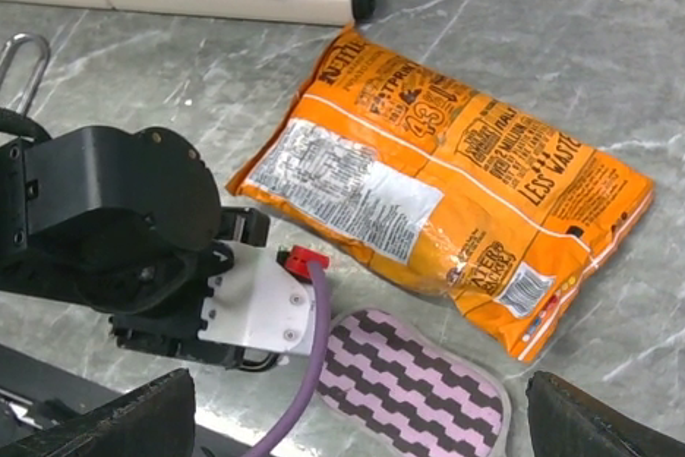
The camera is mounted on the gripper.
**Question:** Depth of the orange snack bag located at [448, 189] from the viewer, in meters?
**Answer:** Roughly 0.416 m from the viewpoint.

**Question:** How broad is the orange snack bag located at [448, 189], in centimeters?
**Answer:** Maybe 15.8 cm.

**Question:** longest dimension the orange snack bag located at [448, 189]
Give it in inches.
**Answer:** Roughly 10.3 in.

